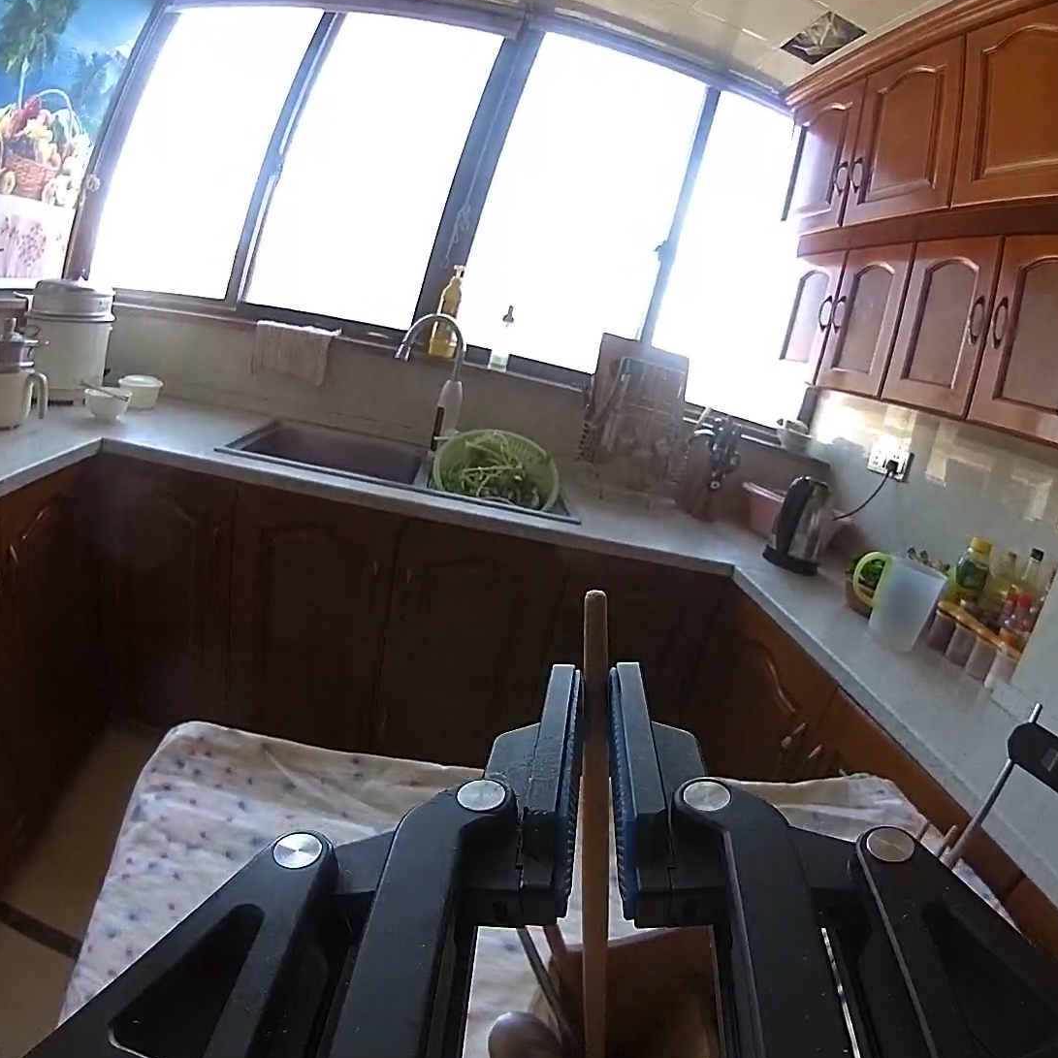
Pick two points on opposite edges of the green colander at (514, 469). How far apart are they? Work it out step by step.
True size ~ 30.3 cm
Opposite edges: (435, 453), (558, 478)
Size in the image = sqrt((558 - 435)**2 + (478 - 453)**2) = 126 px
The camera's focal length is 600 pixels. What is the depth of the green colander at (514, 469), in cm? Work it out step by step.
Depth = focal length * true size / size in the image = 600 * 30.3 / 126 = 144.3 cm
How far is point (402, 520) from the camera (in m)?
1.140
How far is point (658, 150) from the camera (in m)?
1.686
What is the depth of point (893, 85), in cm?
109.1
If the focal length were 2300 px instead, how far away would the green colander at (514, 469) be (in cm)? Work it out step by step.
Depth = focal length * true size / size in the image = 2300 * 30.3 / 126 = 553.1 cm
